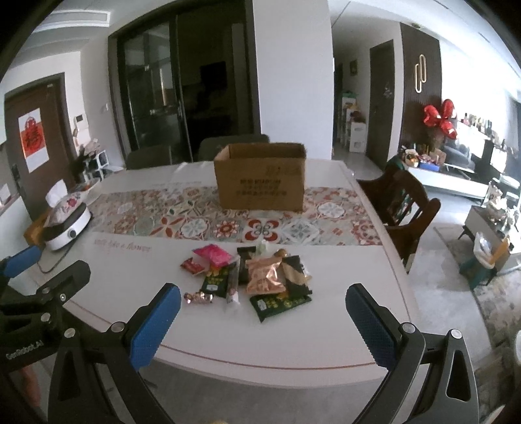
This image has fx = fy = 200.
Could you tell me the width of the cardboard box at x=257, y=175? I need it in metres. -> 0.226
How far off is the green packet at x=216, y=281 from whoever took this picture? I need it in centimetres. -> 34.8
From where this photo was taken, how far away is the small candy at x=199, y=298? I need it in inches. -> 12.5
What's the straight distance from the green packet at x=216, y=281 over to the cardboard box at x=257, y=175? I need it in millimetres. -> 274
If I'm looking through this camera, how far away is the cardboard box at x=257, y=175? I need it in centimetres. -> 48.8
